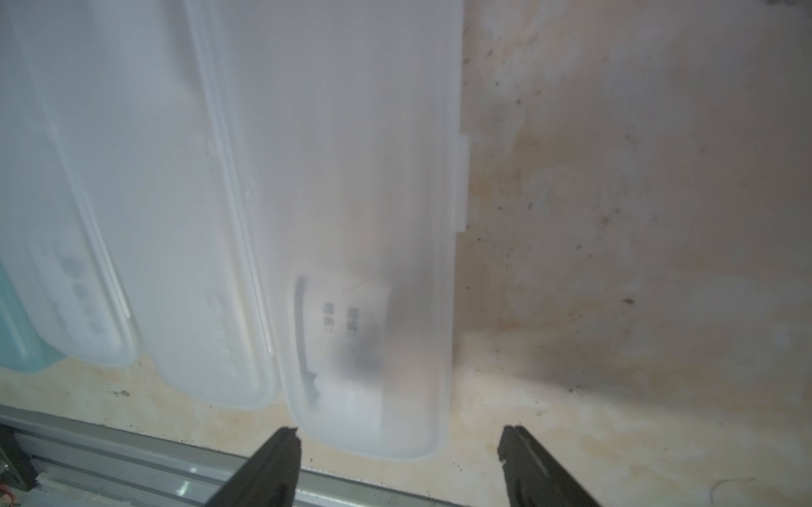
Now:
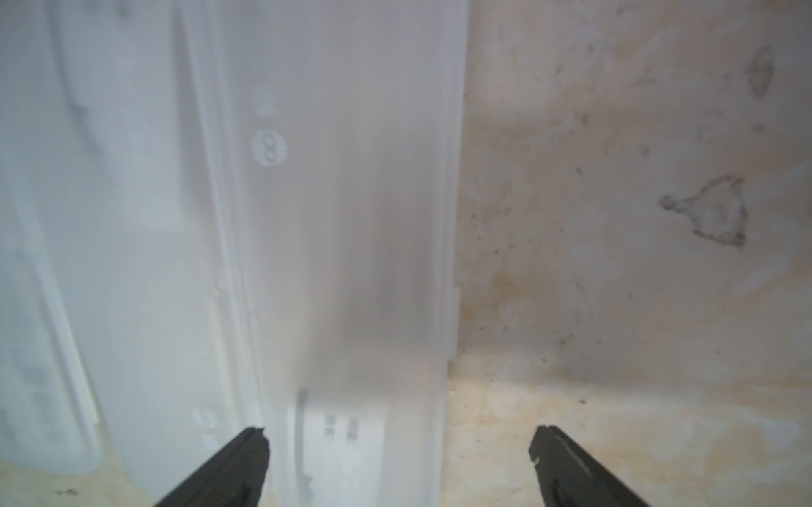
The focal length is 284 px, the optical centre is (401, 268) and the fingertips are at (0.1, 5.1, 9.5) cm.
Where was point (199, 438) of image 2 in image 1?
[210, 329]
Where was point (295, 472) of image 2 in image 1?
[299, 367]
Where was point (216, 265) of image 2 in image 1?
[207, 132]
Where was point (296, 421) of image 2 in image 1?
[295, 308]
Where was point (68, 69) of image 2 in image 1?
out of view
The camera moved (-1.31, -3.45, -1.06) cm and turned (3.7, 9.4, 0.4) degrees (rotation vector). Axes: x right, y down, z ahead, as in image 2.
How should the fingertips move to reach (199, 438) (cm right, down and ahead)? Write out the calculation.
Match in image 1: (210, 329)
Lens distortion: small, but non-square pixels can throw off triangulation
Depth ≈ 12.6 cm
Right of the camera ≈ -9.0 cm
Down from the camera ≈ 7.0 cm
Offset = (right, down, depth) - fingertips = (-9.0, 7.0, 12.6) - (0.1, 5.1, 9.5) = (-9.1, 1.9, 3.1) cm
Is that point where the fingertips would close? no
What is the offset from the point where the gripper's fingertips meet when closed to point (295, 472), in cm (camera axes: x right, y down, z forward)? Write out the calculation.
Match in image 1: (299, 367)
Lens distortion: small, but non-square pixels can throw off triangulation
Depth ≈ 12.6 cm
Right of the camera ≈ -4.7 cm
Down from the camera ≈ 8.5 cm
Offset = (right, down, depth) - fingertips = (-4.7, 8.5, 12.6) - (0.1, 5.1, 9.5) = (-4.8, 3.4, 3.1) cm
Is that point where the fingertips would close? no
